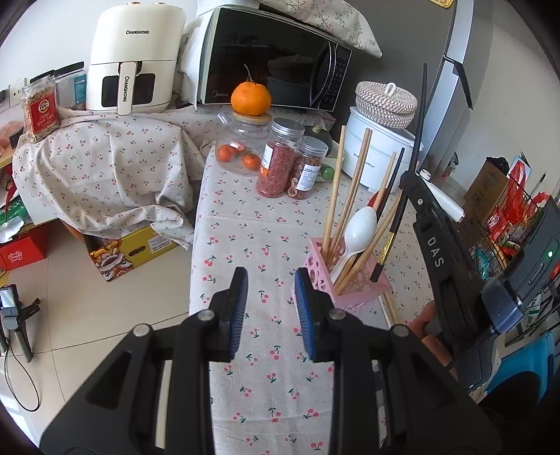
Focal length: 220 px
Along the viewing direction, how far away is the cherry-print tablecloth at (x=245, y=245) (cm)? 32.1 cm
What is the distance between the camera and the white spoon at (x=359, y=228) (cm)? 21.0 cm
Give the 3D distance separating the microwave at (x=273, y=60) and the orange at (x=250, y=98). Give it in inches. 7.4 in
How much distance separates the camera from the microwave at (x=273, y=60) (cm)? 42.8 cm
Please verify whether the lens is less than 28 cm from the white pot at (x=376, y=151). no
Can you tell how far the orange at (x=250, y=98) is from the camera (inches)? 14.1 in
